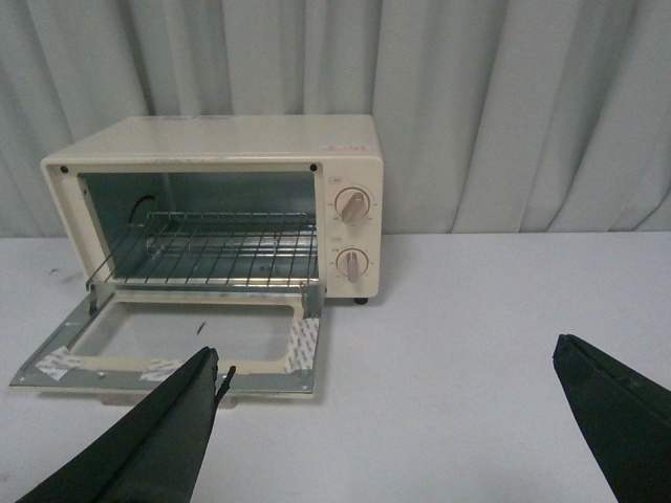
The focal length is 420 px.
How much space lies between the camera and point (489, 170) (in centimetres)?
61.7

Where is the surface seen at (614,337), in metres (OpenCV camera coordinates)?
(0.329, 0.096, 0.489)

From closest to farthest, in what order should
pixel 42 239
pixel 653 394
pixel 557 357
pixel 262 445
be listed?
pixel 653 394, pixel 557 357, pixel 262 445, pixel 42 239

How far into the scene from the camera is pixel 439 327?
1.669 feet

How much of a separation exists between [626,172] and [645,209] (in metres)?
0.091

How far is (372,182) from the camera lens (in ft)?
1.409

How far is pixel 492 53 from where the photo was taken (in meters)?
0.547

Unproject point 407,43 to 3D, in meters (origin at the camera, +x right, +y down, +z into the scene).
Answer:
(0.091, -0.272, 0.530)

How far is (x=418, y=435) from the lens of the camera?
0.378 meters

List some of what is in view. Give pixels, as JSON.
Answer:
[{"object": "oven", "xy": [221, 137]}]

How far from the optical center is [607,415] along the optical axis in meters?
0.083

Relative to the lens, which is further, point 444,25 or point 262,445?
point 444,25

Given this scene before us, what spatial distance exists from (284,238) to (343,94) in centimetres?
21.5

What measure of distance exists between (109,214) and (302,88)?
0.296m

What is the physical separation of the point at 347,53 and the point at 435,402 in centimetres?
43.8

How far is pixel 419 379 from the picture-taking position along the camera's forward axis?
0.435 m

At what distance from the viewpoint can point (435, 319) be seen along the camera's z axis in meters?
0.523

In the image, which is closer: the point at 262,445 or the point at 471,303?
the point at 262,445
